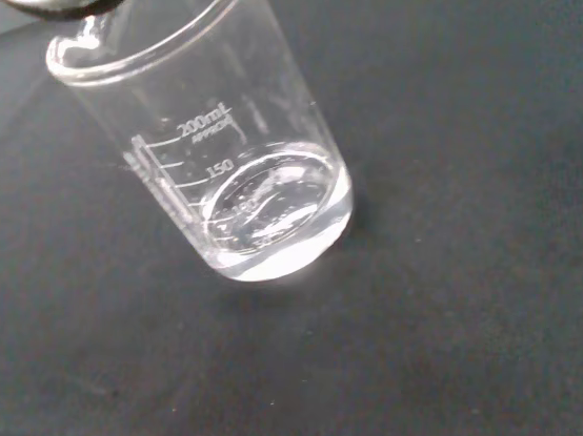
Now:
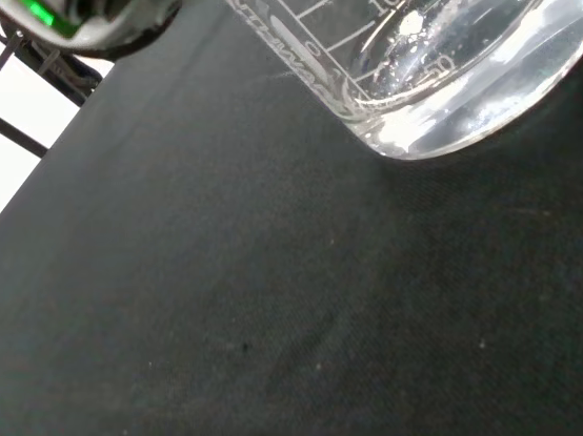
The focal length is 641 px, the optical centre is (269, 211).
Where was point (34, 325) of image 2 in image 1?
out of view
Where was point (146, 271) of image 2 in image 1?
[7, 320]
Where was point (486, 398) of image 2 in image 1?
[273, 432]
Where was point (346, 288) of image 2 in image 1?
[192, 360]
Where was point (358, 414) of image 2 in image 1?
out of view
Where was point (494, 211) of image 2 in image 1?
[283, 326]
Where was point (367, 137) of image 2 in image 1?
[212, 263]
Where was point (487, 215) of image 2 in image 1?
[279, 327]
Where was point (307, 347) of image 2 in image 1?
[165, 396]
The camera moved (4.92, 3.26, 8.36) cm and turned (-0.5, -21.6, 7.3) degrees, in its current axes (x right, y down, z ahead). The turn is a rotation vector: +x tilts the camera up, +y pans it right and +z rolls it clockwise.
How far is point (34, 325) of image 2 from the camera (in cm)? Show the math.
Same point in image 1: out of view, so can't triangulate
Depth by eye ~ 29.2 cm
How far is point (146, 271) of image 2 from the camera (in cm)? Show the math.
Same point in image 1: (7, 320)
Lens distortion: small
Corrected for the turn = (7, 320) rotated by (0.5, 21.6, -7.3) degrees = (276, 322)
Disparity in x = 276 - 146 = 130 px
Pixels from centre = 276 - 269 = 7 px
Depth = (focal length * move right - pixels from centre * move ahead) / disparity = (641 * 4.92 - 7 * 8.36) / 130 = (3153.72 - 58.52) / 130 = 3095.2 / 130 = 23.8 cm
